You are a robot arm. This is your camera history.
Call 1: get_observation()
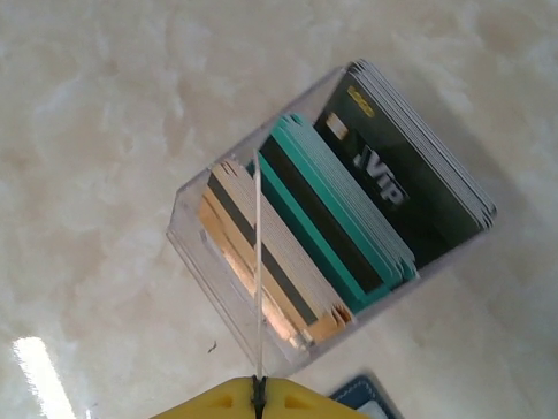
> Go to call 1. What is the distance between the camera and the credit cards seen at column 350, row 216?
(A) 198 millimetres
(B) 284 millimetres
(A)
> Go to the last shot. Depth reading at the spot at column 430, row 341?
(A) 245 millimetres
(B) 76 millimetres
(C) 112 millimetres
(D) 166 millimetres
(A)
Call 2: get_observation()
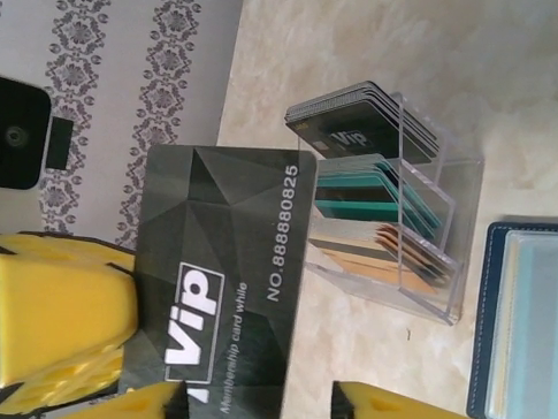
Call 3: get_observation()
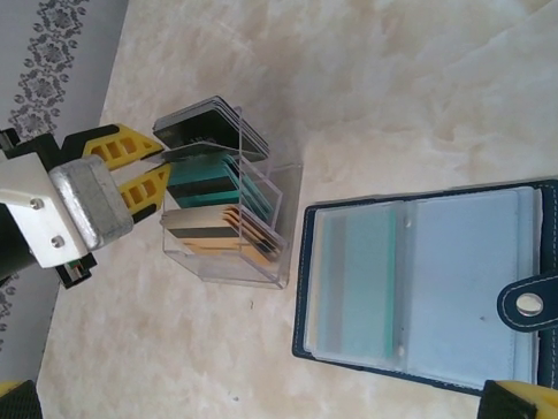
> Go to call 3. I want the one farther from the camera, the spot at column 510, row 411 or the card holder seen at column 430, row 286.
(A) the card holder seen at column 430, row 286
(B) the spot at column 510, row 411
(A)
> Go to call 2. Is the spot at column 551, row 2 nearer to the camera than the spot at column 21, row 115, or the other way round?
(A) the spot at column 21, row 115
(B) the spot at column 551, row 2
(A)
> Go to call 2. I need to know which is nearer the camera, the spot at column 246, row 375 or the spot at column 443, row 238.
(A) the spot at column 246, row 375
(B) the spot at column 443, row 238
(A)
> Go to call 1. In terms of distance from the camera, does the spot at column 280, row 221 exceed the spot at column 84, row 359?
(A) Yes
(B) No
(B)
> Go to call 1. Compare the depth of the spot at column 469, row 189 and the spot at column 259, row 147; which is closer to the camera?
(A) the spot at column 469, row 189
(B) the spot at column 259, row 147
(A)
